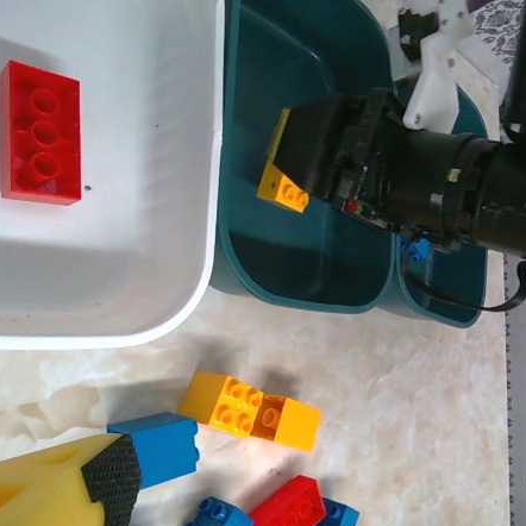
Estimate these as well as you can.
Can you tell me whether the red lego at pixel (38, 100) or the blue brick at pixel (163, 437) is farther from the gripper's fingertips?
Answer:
red lego
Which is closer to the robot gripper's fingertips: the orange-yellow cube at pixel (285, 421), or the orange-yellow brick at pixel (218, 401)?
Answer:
orange-yellow brick
